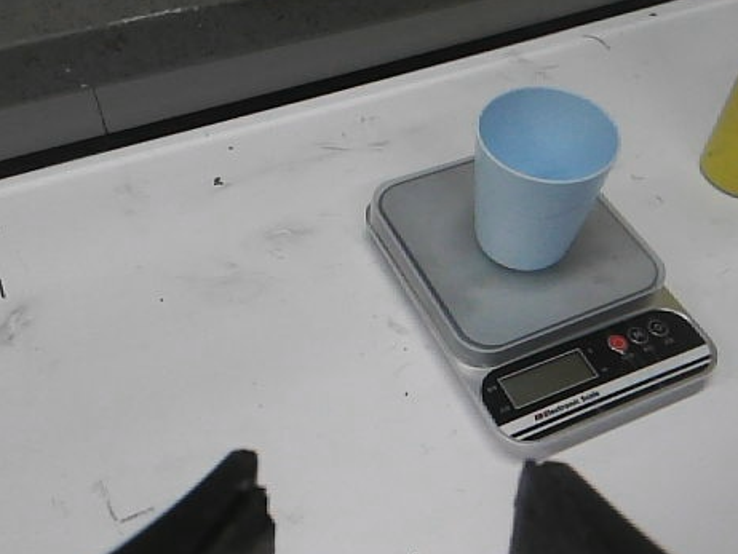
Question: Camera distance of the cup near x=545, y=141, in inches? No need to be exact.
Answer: 18 inches

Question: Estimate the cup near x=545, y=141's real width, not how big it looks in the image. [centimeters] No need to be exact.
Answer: 7 centimeters

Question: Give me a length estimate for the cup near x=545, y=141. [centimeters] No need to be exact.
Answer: 10 centimeters

